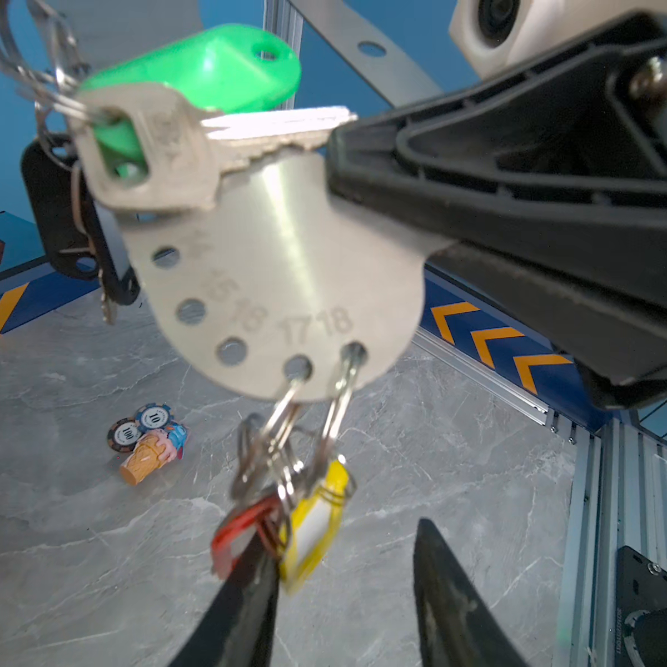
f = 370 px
Relative to the gripper, the green tag seen at x=233, y=68 is on the left.
For the fingers to line up with the yellow tag seen at x=299, y=554, the hand should shift 0.4 inches to the left.
Along the tool axis, the green tag seen at x=233, y=68 sits beyond the tool tip by 1.2 inches.
To be aimed dead at the green tag seen at x=233, y=68, I should move in my camera view up.
